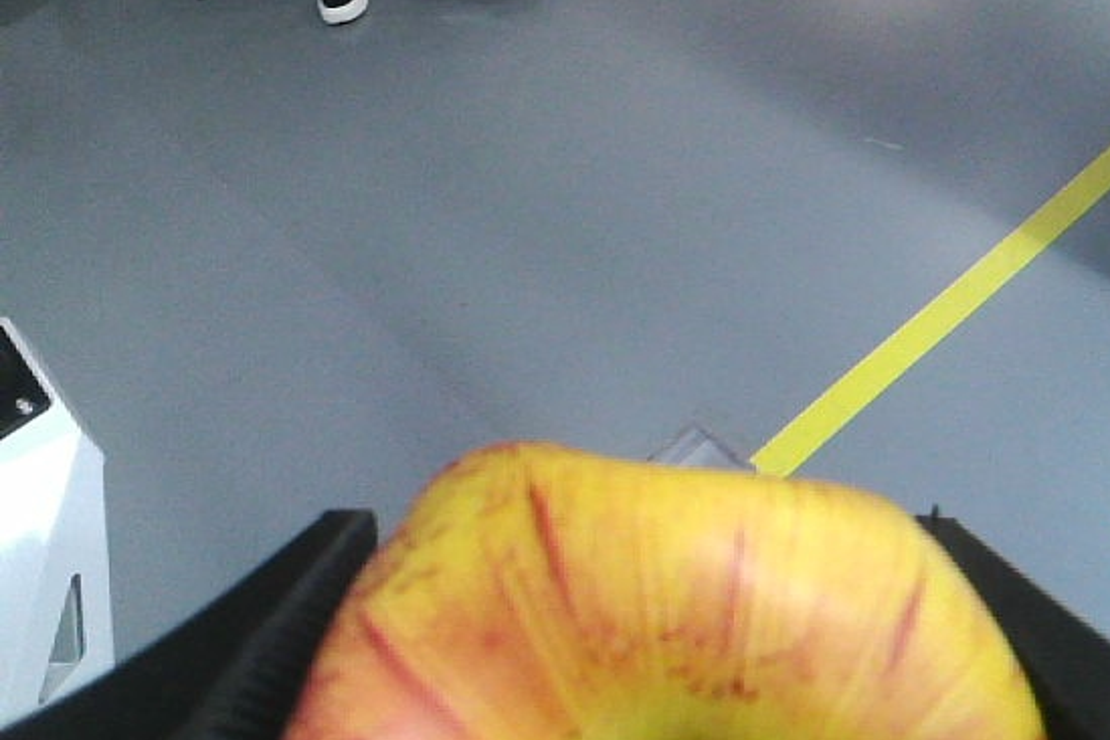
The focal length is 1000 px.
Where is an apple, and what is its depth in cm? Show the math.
Pixel: (595, 656)
Edges: (320, 648), (1009, 648)
Size in pixels = 1009 - 320 = 689 px
Physical size ≈ 5.9 cm
Distance from the camera = focal length × physical size / size in pixels = 1000 × 5.9 / 689 = 8.6 cm
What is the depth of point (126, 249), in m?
1.75
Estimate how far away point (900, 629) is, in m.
0.09
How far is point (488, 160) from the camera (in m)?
1.80
